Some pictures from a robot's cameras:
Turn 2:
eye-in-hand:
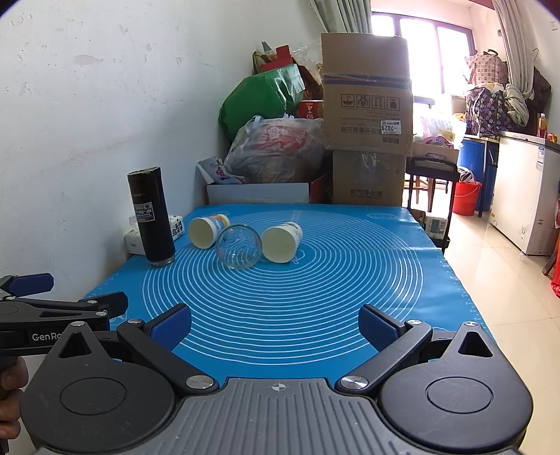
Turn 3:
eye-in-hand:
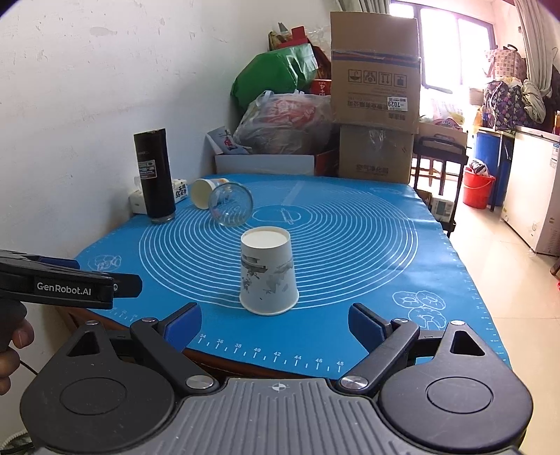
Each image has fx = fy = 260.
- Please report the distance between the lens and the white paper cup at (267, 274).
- Approximately 257 mm
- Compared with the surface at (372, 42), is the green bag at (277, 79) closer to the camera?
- No
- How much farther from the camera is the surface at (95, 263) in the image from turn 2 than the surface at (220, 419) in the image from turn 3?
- 402 mm
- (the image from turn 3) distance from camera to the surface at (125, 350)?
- Approximately 80 mm
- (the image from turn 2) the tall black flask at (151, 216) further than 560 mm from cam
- No
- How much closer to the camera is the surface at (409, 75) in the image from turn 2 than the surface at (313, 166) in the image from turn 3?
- 244 mm
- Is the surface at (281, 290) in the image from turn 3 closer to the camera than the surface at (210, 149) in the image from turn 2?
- Yes
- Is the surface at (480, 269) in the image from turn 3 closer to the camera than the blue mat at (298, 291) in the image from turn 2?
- No
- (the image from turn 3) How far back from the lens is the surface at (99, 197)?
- Approximately 463 mm
